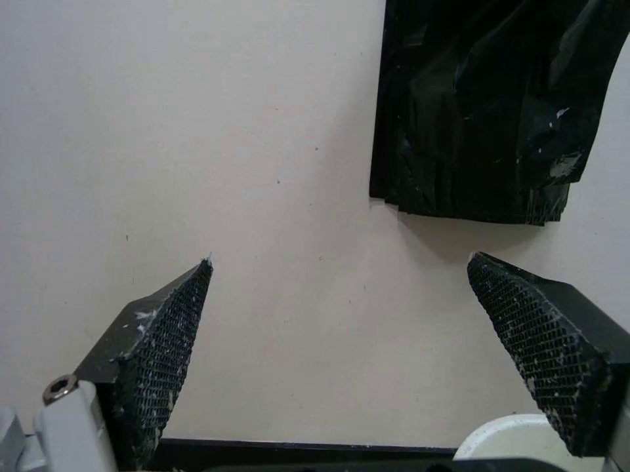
closer one? point [249, 353] / point [549, 215]
Format: JSON

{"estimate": "point [549, 215]"}

What distance separates point [430, 141] from the camera? [centimetres] Format: JSON

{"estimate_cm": 45.0}

In the actual world, point [278, 141] is how far from point [357, 69]? [centimetres] Format: JSON

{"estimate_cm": 14.6}

Along the viewing direction, how far away is point [357, 69]? [centimetres] Format: JSON

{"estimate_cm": 48.2}

Let me know the depth of point [278, 141]. [centimetres] Format: JSON

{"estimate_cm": 50.5}

How far off is point [58, 161] from whoever took this picture? [centimetres] Format: JSON

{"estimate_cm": 52.0}

